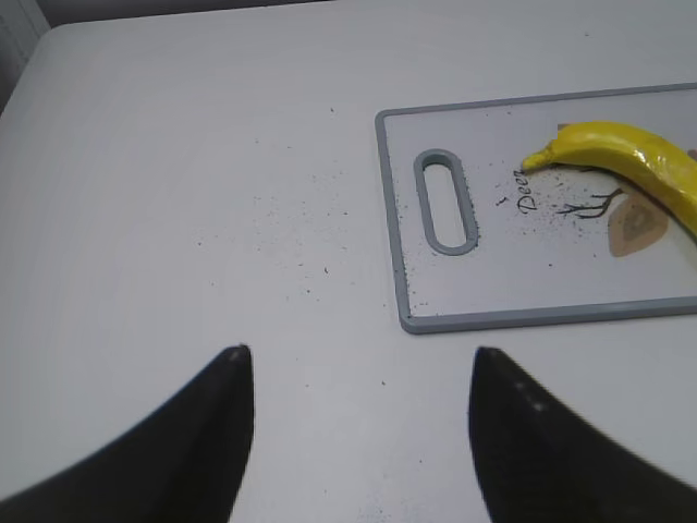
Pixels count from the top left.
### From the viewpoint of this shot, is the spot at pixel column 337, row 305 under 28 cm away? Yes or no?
No

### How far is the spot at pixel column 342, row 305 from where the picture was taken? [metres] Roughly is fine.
0.39

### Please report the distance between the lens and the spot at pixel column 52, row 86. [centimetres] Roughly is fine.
56

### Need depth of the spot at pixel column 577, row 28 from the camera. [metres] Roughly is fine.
0.57

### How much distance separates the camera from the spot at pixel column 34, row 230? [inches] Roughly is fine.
18

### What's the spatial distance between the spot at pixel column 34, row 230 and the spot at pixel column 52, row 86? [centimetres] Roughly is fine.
20

